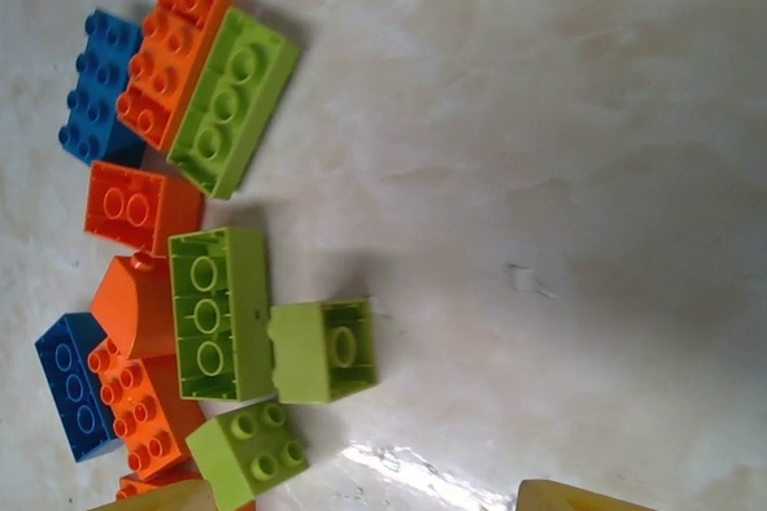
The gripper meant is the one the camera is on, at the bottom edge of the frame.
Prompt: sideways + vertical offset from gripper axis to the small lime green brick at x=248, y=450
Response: Left 4.0 cm and down 4.9 cm

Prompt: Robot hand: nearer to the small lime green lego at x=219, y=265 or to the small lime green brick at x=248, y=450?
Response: The small lime green brick

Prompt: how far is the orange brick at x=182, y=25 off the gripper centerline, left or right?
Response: Left 6.8 cm

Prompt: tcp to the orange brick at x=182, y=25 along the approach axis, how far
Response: 15.2 cm

